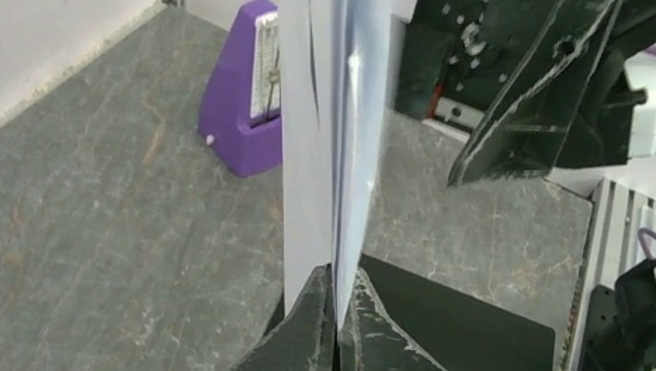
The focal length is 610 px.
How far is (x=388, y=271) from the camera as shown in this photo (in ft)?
2.310

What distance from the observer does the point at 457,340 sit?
0.661 m

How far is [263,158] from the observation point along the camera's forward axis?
0.754 metres

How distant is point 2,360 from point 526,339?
53.5cm

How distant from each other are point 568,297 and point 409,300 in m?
0.207

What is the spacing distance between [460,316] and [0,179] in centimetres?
53.6

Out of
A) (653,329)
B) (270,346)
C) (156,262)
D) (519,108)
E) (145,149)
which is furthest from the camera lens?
(145,149)

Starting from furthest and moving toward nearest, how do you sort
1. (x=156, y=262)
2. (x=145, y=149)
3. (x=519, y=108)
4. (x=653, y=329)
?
(x=145, y=149) → (x=156, y=262) → (x=653, y=329) → (x=519, y=108)

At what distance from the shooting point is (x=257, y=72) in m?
0.682

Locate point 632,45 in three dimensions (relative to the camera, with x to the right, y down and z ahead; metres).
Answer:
(0.182, -0.083, 0.358)

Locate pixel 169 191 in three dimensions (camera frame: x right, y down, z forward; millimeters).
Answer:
(-185, 8, 718)

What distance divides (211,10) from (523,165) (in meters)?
0.786

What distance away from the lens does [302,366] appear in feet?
0.273

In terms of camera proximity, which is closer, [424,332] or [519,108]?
[519,108]

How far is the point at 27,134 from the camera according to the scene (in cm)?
73.3

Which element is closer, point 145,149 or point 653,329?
point 653,329

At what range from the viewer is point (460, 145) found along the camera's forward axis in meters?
0.871

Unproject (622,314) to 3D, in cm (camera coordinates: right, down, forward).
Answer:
(30.8, 13.4, 62.0)

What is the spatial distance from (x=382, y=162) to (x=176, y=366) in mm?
381

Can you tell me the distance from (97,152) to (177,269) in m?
0.190

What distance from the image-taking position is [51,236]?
650 millimetres

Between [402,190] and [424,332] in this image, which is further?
[402,190]

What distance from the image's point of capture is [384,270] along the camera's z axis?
0.697m
